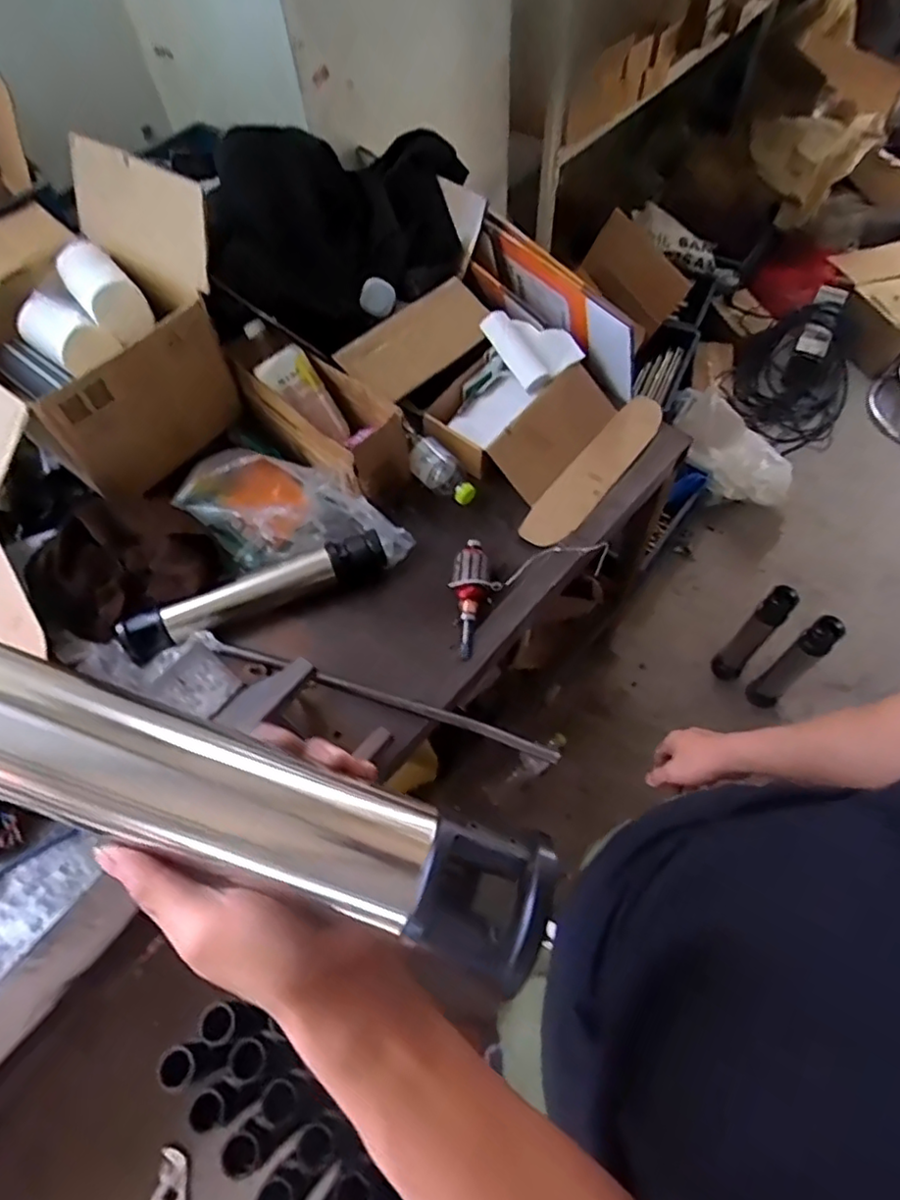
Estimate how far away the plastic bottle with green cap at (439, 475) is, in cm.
96.8
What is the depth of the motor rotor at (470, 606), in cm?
87.0
